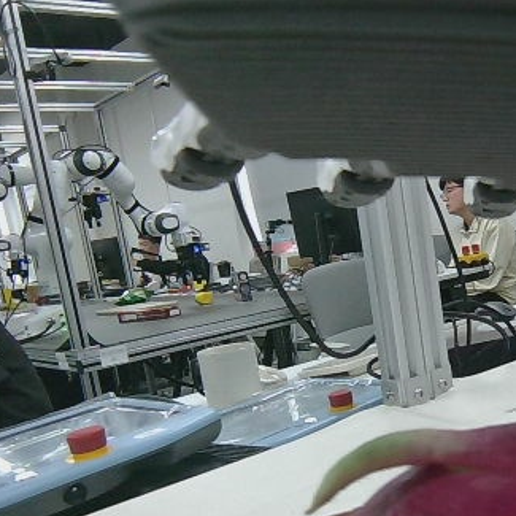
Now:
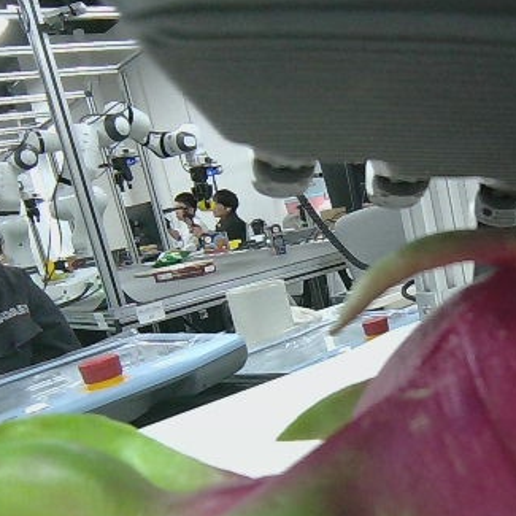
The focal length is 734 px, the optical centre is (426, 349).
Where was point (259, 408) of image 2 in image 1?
[235, 488]
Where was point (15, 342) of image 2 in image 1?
out of view
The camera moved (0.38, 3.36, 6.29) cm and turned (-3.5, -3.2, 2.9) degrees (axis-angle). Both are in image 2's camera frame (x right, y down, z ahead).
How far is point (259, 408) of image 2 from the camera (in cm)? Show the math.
In image 1: (235, 488)
Lens distortion: small
Without the rotation = (235, 488) rotated by (3.5, 3.2, -2.9) degrees = (286, 449)
Parallax in y = 449 − 408 = 41 px
Pixels from centre = 449 − 349 = 100 px
Depth = (focal length × move down − pixels from centre × move ahead) / parallax = (734 × 3.36 − 100 × 6.29) / 41 = (2466.24 − 629) / 41 = 1837.24 / 41 = 44.8 cm
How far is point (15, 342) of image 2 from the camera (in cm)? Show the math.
In image 1: out of view, so can't triangulate
Estimated depth ≈ 129.1 cm
